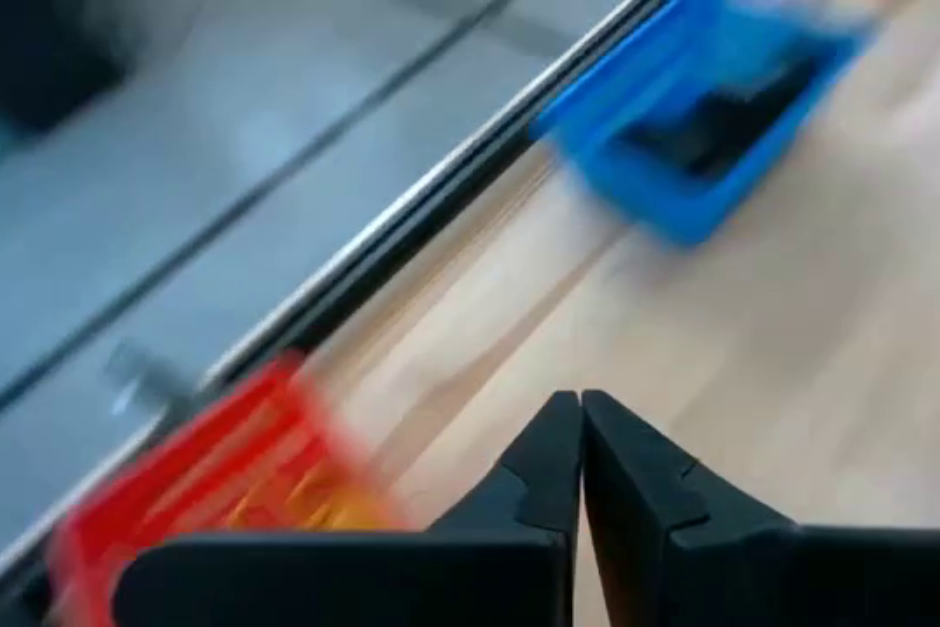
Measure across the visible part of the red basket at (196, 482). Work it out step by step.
True size: about 12.0 cm
Opposite edges: (54, 543), (344, 440)
Size in pixels = sqrt((344 - 54)^2 + (543 - 440)^2) = 308 px
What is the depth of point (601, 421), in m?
0.089
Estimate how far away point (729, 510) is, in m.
0.062
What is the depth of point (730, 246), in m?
0.313
